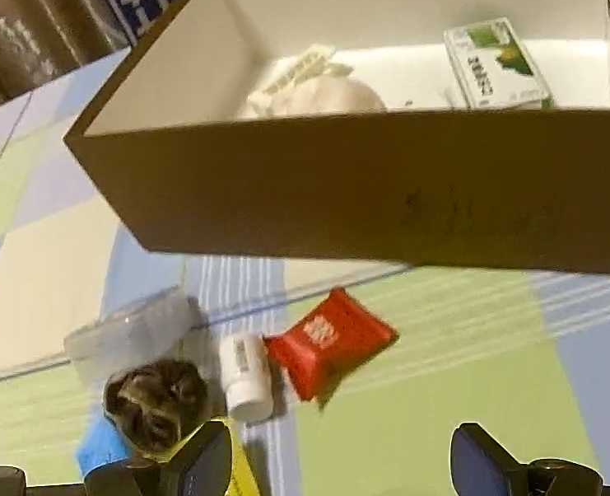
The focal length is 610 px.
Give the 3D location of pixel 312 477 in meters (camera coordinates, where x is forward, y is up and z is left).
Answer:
(0.308, -0.120, -0.003)

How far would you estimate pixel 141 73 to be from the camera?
452 millimetres

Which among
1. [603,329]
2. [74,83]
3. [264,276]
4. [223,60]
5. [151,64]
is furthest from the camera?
[74,83]

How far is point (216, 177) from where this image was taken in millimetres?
365

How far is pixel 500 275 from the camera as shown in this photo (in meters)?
0.353

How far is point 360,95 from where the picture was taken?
431 millimetres

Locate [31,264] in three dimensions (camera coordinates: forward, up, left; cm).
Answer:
(51.5, -1.2, 24.5)

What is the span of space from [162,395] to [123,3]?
36.9cm

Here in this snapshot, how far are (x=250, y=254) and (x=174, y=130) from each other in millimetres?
116

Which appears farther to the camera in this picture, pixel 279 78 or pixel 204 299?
pixel 279 78

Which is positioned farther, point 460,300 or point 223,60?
point 223,60

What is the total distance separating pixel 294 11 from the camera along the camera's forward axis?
0.540 meters

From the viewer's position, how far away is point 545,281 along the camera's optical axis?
339mm

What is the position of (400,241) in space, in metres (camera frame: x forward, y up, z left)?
(0.365, 0.004, -0.057)

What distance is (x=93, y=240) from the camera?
503 millimetres

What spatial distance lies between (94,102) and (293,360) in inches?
9.08

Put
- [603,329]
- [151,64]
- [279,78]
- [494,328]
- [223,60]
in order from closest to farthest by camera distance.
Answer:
1. [603,329]
2. [494,328]
3. [151,64]
4. [279,78]
5. [223,60]

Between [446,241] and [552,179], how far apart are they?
82mm

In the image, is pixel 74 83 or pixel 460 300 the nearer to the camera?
pixel 460 300

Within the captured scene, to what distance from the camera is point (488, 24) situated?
465 millimetres

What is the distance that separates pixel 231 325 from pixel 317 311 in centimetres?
7.1

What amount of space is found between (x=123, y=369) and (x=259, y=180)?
0.134m

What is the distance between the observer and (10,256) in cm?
53.4
